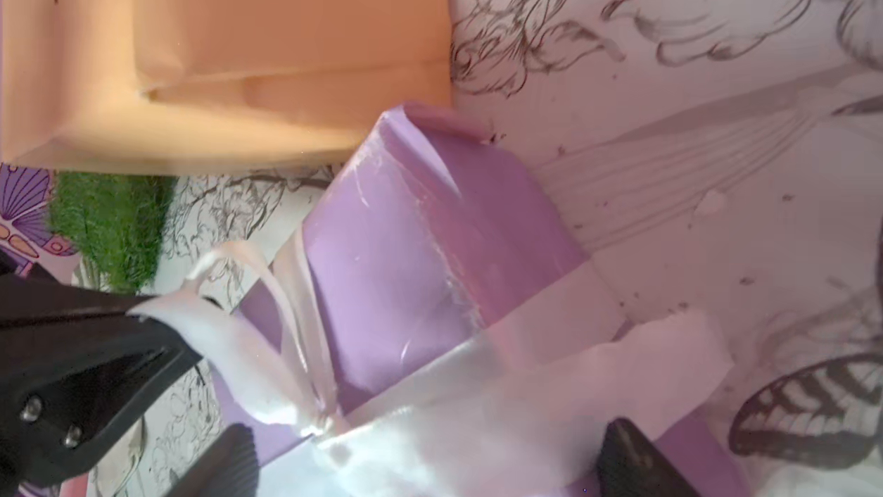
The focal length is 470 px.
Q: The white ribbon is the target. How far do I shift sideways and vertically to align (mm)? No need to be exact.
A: right by 4, down by 8
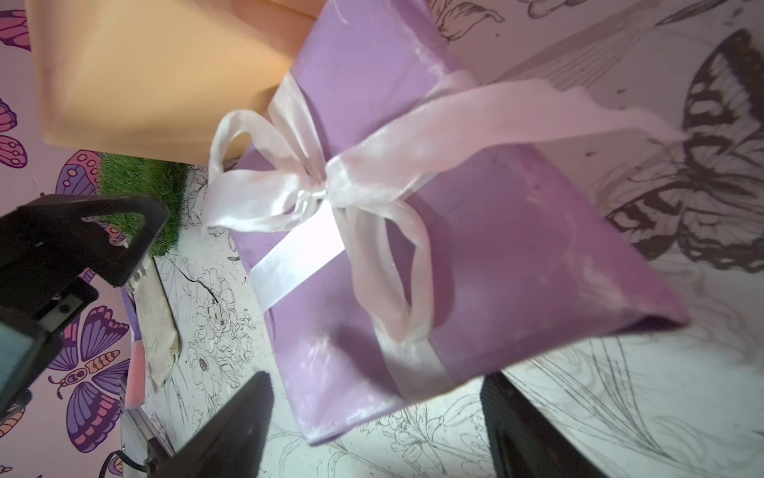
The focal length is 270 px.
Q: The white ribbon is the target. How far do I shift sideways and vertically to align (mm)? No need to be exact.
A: right by 8, up by 72
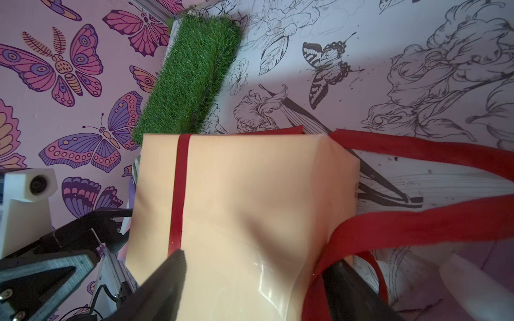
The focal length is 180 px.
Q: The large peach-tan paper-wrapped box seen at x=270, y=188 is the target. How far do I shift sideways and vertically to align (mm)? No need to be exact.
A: right by 10, up by 24
